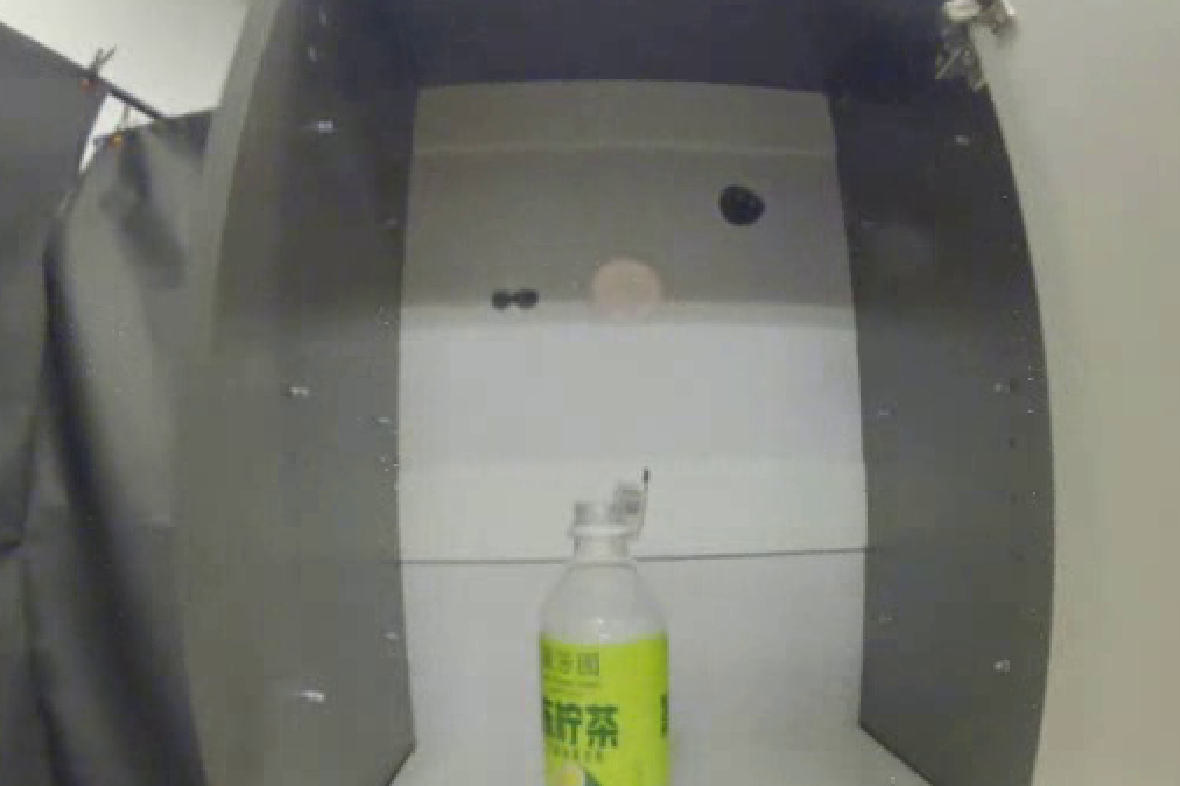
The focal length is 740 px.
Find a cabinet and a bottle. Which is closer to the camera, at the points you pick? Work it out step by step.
Cabinet: pixel (600, 402), depth ≈ 59.0 cm
Bottle: pixel (602, 717), depth ≈ 34.4 cm
Comparison: 34.4 < 59.0
Answer: bottle
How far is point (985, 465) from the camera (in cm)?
39.7
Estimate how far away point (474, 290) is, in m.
0.59
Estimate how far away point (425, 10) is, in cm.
43.2
